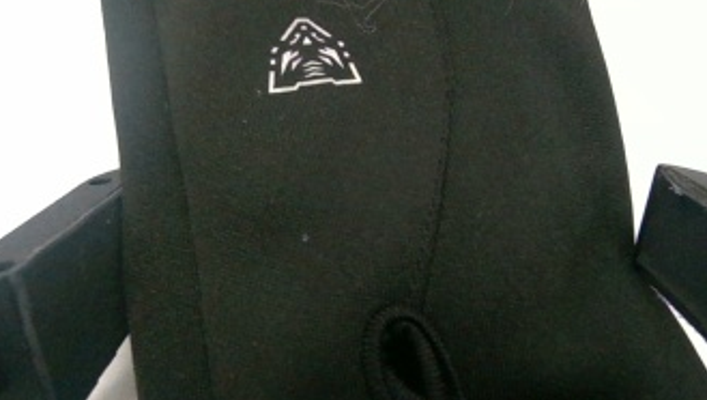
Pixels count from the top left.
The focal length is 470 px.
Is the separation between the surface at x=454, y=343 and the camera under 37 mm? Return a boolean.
False
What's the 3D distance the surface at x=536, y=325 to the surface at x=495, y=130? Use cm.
Roughly 4.0 cm.
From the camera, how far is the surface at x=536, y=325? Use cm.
8.4 cm from the camera.
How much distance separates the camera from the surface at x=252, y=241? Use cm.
Estimated at 8.2 cm.
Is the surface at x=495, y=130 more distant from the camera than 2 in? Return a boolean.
True
